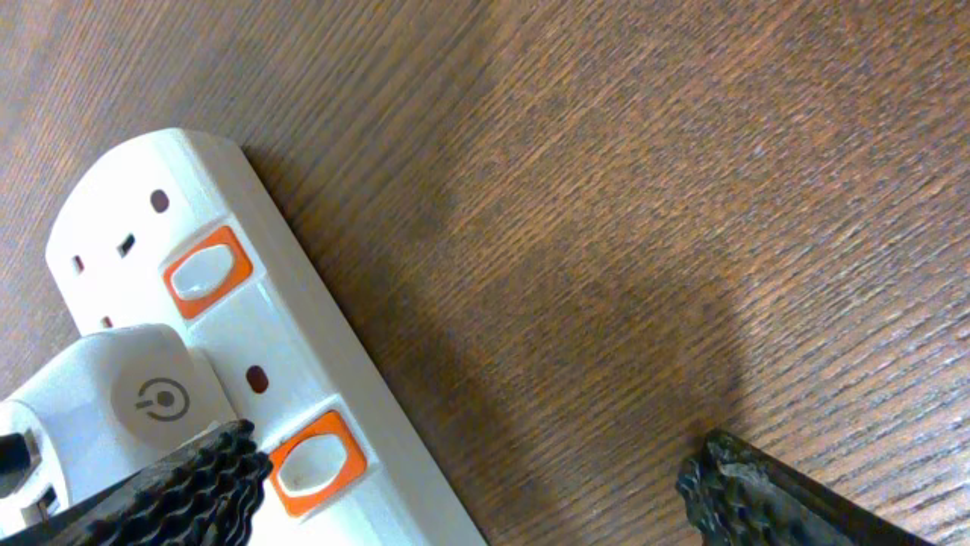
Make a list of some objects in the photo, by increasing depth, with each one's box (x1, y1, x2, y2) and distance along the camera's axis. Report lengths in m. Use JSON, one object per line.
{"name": "white plug adapter", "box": [0, 325, 235, 535], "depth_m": 0.091}
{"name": "white power strip", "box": [45, 129, 483, 546], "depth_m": 0.129}

